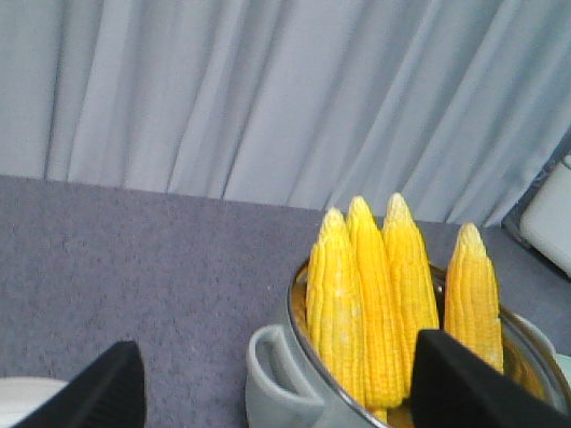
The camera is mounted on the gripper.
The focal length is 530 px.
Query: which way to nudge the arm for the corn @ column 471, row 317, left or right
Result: Right.
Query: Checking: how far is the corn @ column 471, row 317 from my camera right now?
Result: The camera is 0.468m from the corn @ column 471, row 317.
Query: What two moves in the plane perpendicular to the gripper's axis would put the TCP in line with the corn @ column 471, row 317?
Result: Shift 0.178m to the right and 0.167m down.
